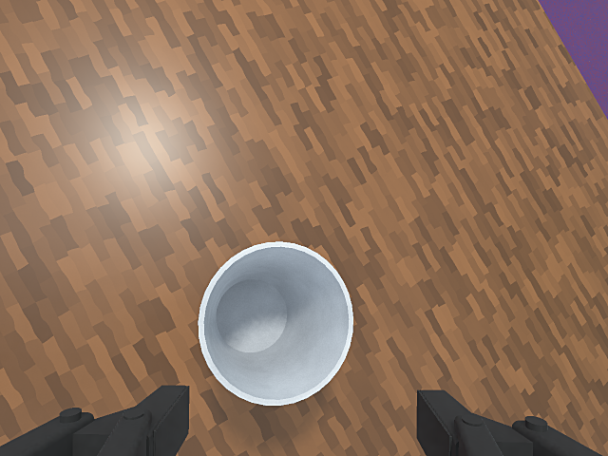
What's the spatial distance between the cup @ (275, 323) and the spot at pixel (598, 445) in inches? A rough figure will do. 14
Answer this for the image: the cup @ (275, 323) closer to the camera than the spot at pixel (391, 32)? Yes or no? Yes.
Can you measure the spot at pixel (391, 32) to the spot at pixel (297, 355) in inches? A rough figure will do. 14
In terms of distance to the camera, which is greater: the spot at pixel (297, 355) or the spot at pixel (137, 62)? spot at pixel (137, 62)
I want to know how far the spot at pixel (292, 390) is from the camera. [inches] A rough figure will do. 9
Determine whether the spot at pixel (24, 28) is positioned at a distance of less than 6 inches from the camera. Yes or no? No.
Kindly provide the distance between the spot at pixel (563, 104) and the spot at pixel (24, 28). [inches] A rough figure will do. 23
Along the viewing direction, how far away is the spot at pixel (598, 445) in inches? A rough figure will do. 15
